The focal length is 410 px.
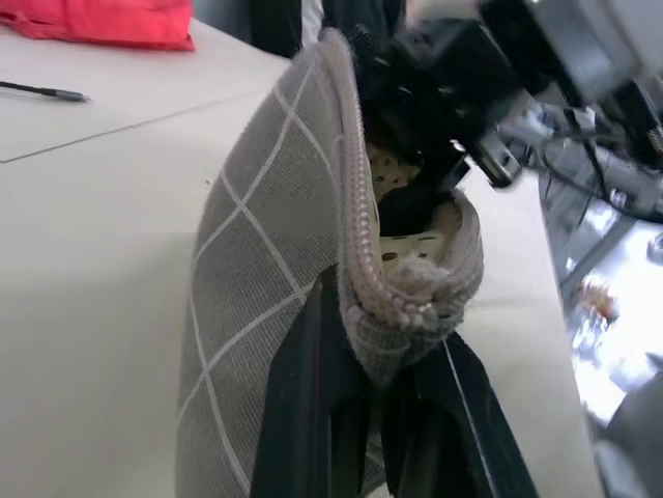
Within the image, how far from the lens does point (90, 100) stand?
0.357 meters

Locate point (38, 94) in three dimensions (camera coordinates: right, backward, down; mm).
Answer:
(-244, -335, -131)

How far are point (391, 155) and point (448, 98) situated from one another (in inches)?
1.21

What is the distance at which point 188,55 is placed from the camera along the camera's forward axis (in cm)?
54.1

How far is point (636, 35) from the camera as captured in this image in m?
0.115

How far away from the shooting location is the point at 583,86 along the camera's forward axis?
124 millimetres

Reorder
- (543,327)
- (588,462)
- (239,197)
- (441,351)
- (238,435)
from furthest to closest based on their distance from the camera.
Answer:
(543,327), (588,462), (239,197), (238,435), (441,351)

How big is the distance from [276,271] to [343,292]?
0.151 feet

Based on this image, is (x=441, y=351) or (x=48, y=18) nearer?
(x=441, y=351)

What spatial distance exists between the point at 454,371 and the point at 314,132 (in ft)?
0.249

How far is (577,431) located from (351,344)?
0.262 m

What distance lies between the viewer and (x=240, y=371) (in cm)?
9.6

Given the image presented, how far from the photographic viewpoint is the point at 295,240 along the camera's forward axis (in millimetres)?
108

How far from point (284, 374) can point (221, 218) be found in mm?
88

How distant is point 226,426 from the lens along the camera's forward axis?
94 mm

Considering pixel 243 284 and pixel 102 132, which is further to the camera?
pixel 102 132

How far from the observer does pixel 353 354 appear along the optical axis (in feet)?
0.206

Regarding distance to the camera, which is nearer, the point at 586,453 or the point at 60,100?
the point at 586,453

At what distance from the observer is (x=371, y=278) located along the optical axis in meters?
0.061

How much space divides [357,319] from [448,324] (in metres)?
0.014

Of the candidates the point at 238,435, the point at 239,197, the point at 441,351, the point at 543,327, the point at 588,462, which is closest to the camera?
the point at 441,351

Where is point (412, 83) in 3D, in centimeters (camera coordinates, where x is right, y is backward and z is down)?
(3.0, -14.7, -6.1)

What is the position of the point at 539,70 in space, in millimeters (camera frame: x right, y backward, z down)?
(67, -129, -58)
